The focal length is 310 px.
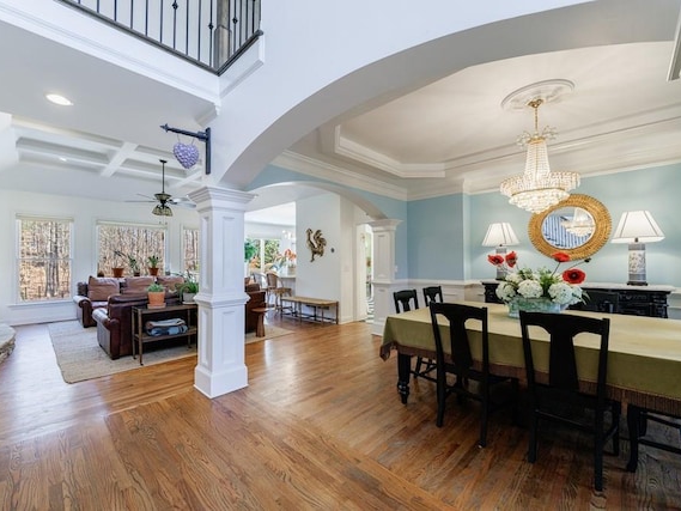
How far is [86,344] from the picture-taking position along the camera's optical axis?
4.58 metres

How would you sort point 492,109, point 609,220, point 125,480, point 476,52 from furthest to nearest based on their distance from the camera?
point 609,220 → point 492,109 → point 125,480 → point 476,52

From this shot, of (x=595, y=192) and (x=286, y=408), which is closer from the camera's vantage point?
(x=286, y=408)

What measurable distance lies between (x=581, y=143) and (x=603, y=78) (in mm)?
1303

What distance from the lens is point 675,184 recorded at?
3.74 meters

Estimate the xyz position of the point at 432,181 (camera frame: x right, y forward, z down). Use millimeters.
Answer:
(1478, 5057, -1203)

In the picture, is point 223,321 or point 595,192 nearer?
point 223,321

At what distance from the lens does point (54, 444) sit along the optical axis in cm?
209

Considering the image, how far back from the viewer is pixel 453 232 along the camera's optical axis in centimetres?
519

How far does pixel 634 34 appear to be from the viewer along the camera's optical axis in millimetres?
1253

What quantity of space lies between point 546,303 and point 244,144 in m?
2.70

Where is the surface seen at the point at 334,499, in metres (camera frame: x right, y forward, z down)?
(-0.04, 1.67, 1.32)

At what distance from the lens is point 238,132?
97.5 inches

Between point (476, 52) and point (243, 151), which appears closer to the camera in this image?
point (476, 52)

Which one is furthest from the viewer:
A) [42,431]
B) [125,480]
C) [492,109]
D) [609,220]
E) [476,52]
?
[609,220]

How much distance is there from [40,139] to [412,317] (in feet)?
19.5

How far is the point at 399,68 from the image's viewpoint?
164cm

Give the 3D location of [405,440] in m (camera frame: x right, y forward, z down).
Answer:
(0.45, 2.22, 1.33)

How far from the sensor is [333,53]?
5.85ft

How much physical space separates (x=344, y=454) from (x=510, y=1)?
2538 millimetres

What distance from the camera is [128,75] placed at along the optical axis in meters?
2.12

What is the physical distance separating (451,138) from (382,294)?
2.85m

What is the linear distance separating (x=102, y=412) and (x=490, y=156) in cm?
514
